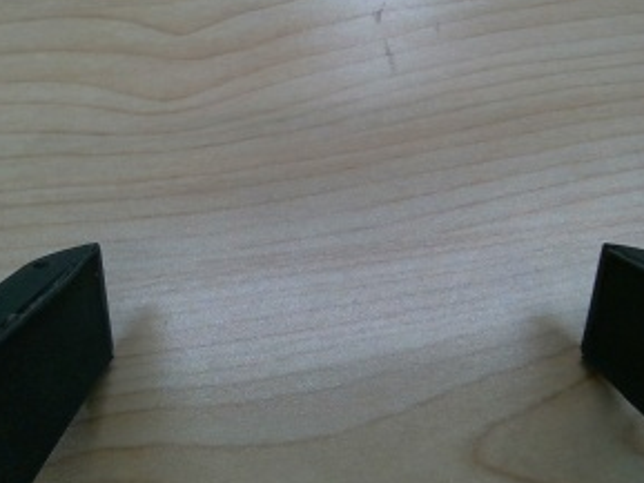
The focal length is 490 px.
Q: Measure how much further back pixel 633,123 is relative to pixel 50,308. Give it in centimeters.
A: 5.7 centimetres
Q: Which one is deeper in the image, pixel 67,388 or pixel 451,261?
A: pixel 451,261
Q: Quick one: depth of pixel 230,212 (centimeters)?
A: 11.1 centimetres
